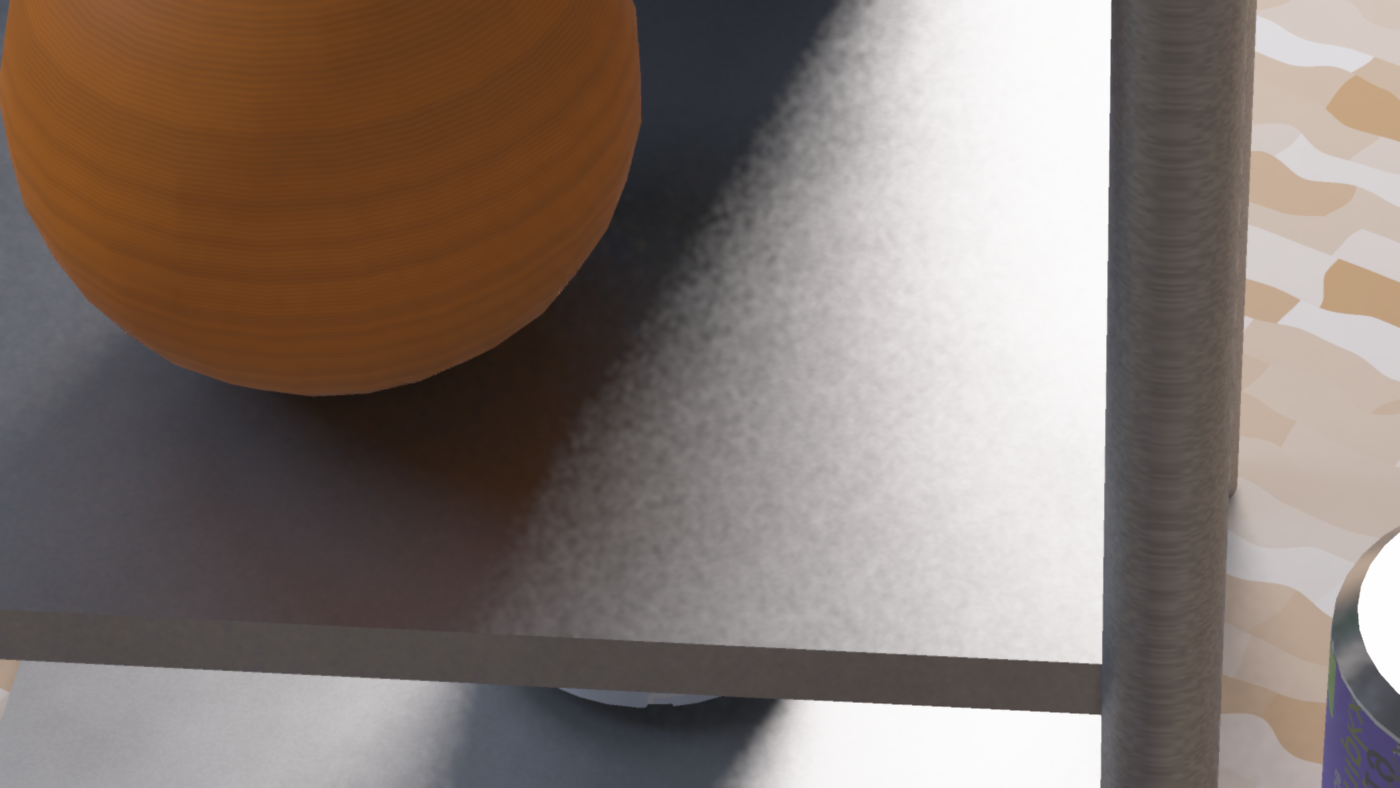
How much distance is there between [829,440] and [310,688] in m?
0.321

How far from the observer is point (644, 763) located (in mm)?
859

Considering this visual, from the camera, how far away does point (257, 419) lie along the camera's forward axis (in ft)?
1.918

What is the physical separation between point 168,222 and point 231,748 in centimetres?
33.7

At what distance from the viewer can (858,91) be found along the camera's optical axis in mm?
630

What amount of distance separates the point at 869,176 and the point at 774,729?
0.266m

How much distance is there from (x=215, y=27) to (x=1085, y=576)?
12.6 cm

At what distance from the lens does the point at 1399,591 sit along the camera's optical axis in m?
0.724

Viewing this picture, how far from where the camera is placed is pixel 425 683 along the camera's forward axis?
878 mm

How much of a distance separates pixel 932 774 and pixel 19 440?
0.307 metres

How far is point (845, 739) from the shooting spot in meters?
0.861

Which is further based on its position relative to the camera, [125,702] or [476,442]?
[125,702]

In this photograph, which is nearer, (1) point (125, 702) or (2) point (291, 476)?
(2) point (291, 476)

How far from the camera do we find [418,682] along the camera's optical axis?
0.878 m

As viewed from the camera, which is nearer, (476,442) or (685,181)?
(476,442)

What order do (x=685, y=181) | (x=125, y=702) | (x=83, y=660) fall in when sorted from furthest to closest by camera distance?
(x=125, y=702) → (x=685, y=181) → (x=83, y=660)

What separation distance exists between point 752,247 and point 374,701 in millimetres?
290

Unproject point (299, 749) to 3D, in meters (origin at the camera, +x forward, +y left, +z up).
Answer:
(0.867, 0.077, -0.069)

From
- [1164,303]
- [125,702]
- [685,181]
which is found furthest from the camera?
[125,702]

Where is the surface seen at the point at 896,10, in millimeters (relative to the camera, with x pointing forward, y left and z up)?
(643, -28, 55)

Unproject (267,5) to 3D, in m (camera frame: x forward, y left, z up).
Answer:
(0.536, 0.052, 0.046)

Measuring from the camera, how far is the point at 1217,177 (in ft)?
1.590

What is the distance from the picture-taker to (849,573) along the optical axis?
558mm
